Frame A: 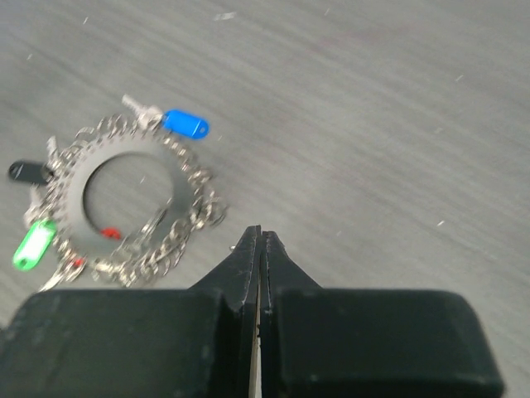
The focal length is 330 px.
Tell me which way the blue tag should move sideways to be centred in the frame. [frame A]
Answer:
right
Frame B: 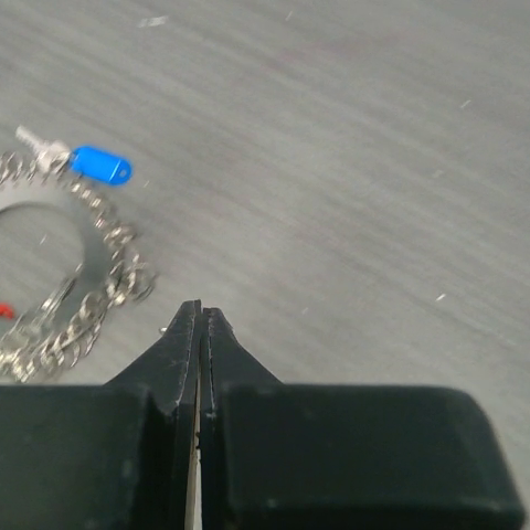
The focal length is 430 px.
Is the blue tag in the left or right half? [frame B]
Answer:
left
